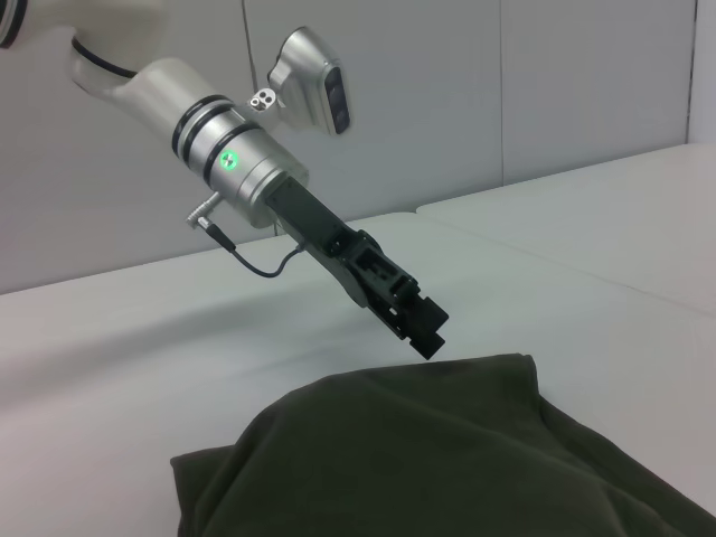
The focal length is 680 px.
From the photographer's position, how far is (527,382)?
46.2cm

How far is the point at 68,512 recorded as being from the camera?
0.416 metres

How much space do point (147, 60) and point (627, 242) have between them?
21.81 inches

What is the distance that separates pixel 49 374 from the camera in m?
0.601

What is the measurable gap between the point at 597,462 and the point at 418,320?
0.144 m

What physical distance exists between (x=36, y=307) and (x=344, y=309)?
35.7 centimetres

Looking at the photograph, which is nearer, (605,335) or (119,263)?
(605,335)

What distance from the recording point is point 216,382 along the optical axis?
0.558m

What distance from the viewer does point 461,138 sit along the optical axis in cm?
106.0

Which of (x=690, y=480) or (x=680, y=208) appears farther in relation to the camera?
(x=680, y=208)

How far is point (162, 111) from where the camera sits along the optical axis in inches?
20.97

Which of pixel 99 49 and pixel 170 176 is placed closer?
pixel 99 49

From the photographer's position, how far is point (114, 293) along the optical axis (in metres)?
0.786

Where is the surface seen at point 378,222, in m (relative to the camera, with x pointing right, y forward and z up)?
(0.020, 0.986, 0.070)

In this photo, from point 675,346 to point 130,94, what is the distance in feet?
1.554

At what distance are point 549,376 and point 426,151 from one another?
1.930 feet

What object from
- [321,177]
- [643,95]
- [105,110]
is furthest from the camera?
[643,95]

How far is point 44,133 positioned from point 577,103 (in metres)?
0.816

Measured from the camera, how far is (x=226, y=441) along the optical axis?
1.548 ft

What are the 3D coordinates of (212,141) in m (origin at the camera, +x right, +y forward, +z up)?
(-0.117, 0.522, 0.098)

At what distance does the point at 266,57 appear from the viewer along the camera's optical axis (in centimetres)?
88.2

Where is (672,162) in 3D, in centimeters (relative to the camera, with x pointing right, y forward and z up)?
(52.2, 116.0, 18.1)

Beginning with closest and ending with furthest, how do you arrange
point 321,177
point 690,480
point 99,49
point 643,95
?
point 690,480 < point 99,49 < point 321,177 < point 643,95
